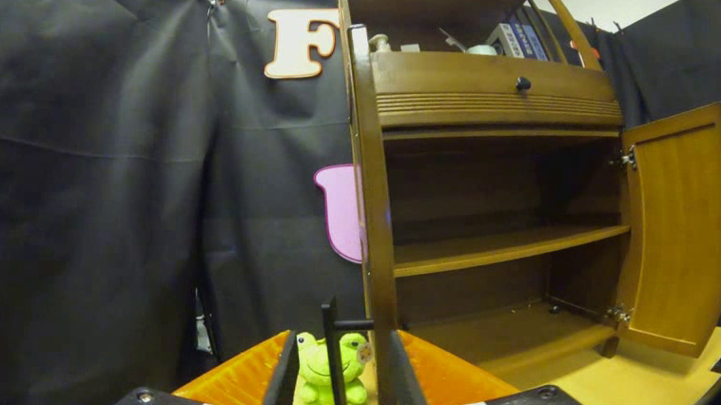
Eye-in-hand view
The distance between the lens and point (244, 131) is 76.4 cm.
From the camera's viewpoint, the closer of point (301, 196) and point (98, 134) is point (98, 134).
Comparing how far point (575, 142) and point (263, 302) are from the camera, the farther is point (263, 302).
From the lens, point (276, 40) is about 79.4 cm away.
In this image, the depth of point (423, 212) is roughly 77.8 cm.
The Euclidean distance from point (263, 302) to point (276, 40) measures 88.6 cm.
